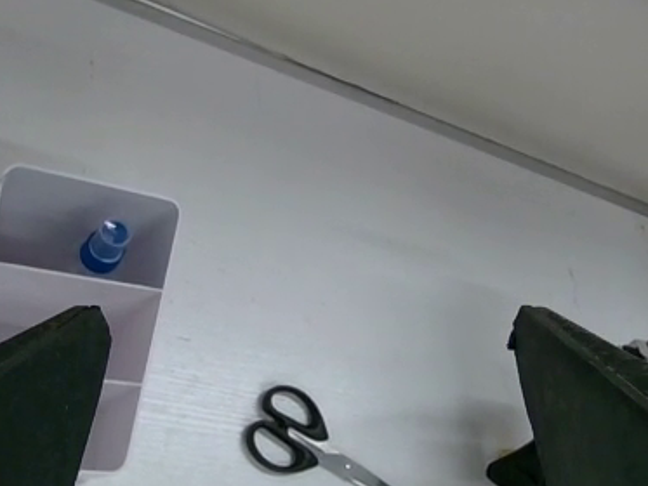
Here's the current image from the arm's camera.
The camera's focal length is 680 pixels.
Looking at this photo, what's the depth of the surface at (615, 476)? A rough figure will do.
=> 4 in
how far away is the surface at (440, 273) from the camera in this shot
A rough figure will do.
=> 26 in
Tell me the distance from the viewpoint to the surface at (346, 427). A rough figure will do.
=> 22 in
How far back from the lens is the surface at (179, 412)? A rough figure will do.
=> 19 in
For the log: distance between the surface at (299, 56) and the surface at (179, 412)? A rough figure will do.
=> 14 in
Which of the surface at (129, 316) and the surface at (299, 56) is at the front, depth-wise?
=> the surface at (129, 316)
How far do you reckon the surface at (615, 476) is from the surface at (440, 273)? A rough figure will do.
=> 22 in
